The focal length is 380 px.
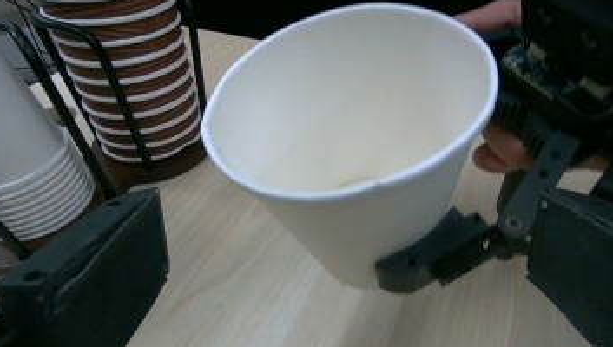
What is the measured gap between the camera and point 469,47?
4.31 inches

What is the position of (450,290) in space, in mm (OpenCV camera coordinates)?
(91, 74, 234)

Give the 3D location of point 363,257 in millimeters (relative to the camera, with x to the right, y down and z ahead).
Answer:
(19, 28, 123)

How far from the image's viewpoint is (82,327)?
62 mm

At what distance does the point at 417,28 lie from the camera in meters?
0.12

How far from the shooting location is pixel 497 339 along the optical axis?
211 millimetres

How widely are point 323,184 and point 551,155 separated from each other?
86mm

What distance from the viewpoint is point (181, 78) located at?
29.2 centimetres

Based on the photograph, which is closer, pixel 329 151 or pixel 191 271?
pixel 329 151

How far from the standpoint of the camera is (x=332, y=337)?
0.706 ft

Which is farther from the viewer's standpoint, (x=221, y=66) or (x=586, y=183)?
(x=221, y=66)

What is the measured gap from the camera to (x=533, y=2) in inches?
5.26

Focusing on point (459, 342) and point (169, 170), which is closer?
point (459, 342)

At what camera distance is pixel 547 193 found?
3.15 inches

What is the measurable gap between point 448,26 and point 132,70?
0.22m

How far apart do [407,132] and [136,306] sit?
0.355 feet

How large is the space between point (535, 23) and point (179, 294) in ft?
0.77
